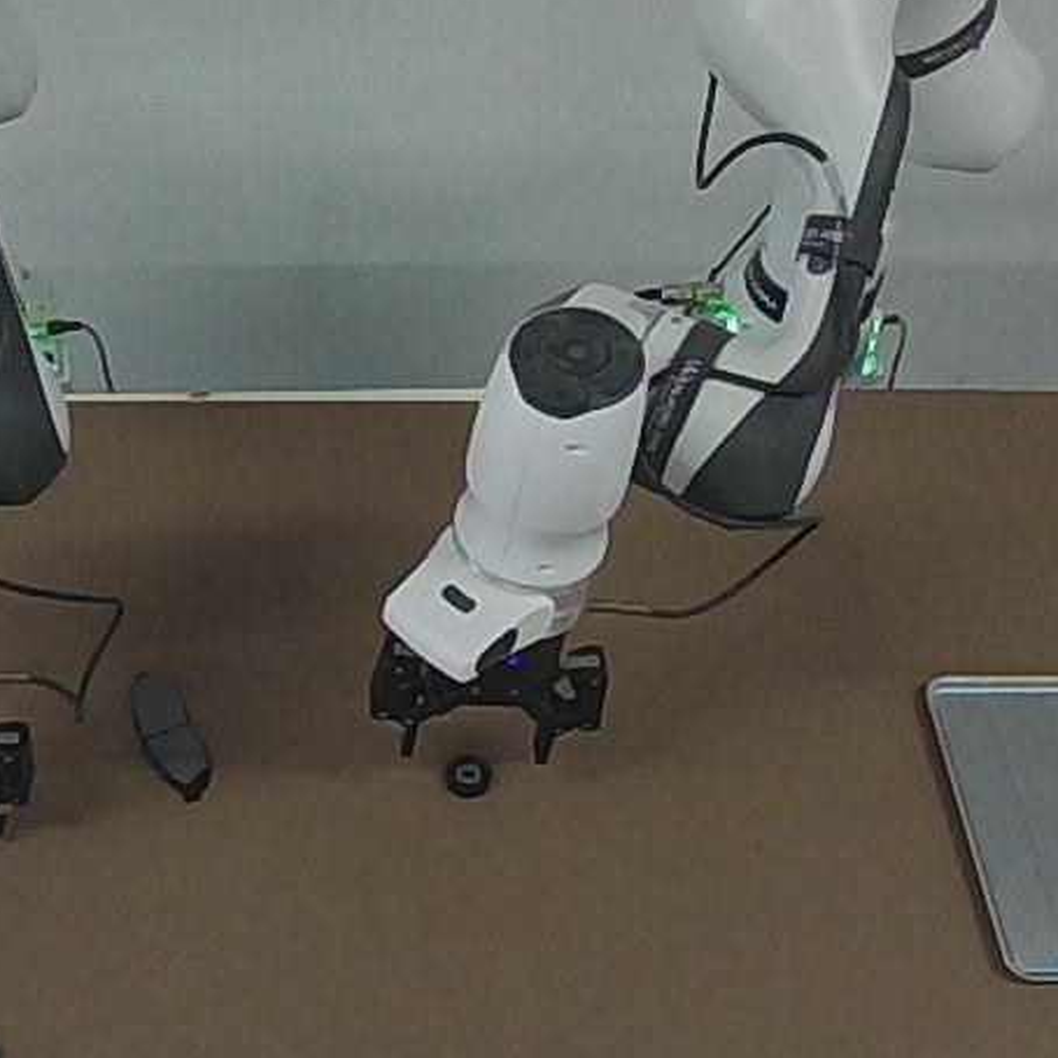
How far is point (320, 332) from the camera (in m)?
2.006
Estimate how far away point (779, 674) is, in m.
1.082
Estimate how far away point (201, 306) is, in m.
1.948
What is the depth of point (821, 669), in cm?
108.4
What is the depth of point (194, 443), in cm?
121.3
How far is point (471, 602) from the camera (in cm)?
79.5
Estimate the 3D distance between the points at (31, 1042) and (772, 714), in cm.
57.2
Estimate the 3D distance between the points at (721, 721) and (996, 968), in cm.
25.0
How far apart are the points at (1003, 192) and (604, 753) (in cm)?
123.5
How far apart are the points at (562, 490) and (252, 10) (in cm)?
112.0
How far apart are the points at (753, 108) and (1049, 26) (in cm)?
113.9
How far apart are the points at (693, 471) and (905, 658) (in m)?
0.384
